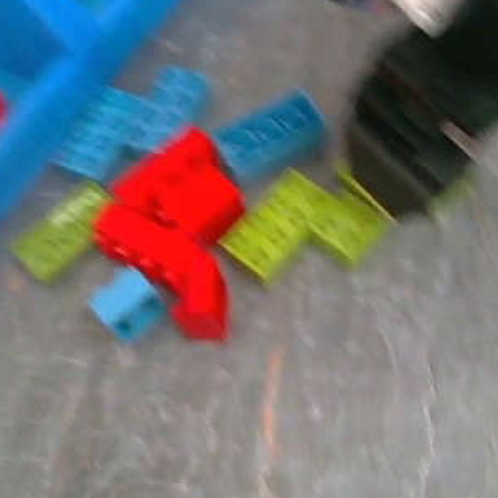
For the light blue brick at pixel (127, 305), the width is 32 millimetres.
